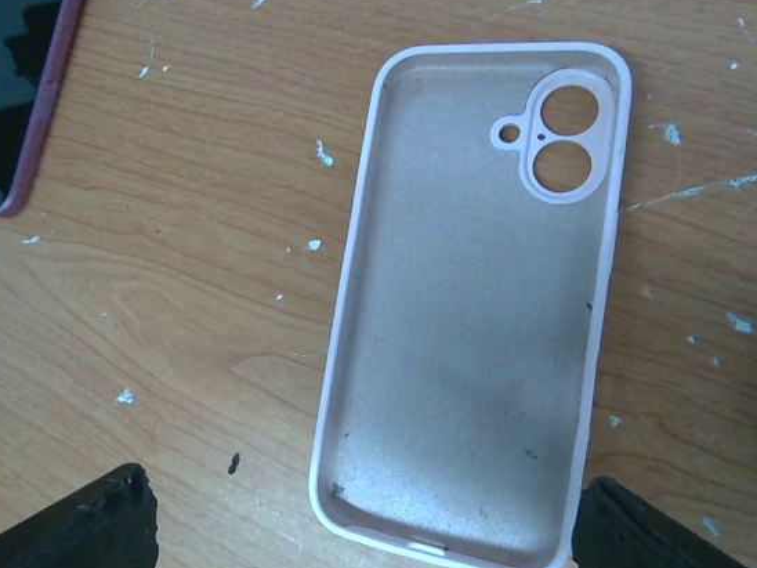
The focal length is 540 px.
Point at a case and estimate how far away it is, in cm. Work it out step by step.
Location: (451, 437)
Endpoints: (433, 562), (507, 45)
Span in the image = √((507 − 433)² + (562 − 45)²) = 522 px
Actual span ≈ 15.4 cm
Depth = focal length × actual span ÷ span in the image = 540 × 15.4 ÷ 522 = 15.9 cm
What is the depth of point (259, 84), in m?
0.20
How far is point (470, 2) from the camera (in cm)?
17.6
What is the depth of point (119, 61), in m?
0.22
